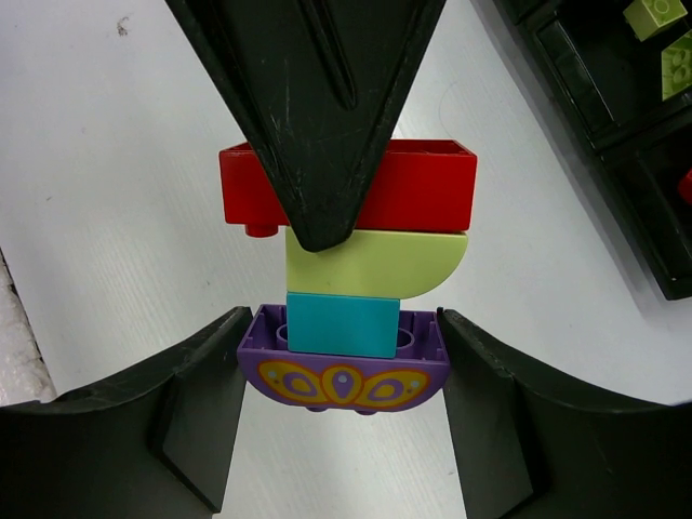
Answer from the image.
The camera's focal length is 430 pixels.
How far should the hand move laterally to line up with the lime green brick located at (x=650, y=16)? Something like 251 millimeters to the right.
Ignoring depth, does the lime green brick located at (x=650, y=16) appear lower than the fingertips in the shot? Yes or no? No.
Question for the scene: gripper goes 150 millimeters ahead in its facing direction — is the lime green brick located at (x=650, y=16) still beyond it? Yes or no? yes
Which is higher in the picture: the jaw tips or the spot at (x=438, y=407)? In the picture, the jaw tips appear higher than the spot at (x=438, y=407).
